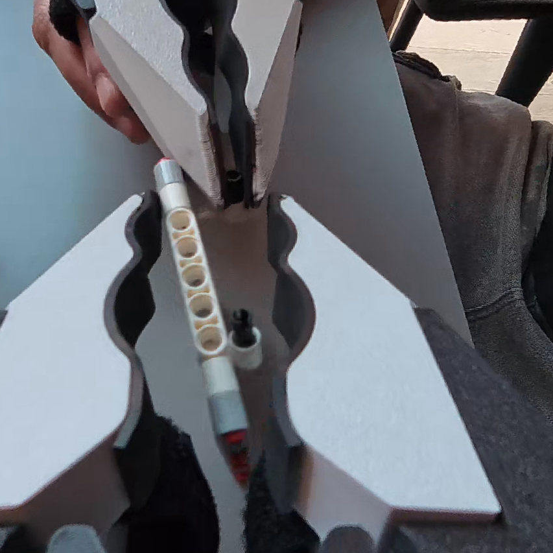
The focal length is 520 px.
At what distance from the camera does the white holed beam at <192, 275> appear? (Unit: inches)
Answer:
I'd say 5.2 inches.
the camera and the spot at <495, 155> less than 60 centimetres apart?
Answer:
Yes.
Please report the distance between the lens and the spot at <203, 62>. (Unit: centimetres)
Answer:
About 20.4 centimetres from the camera.
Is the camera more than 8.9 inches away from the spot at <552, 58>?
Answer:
Yes.
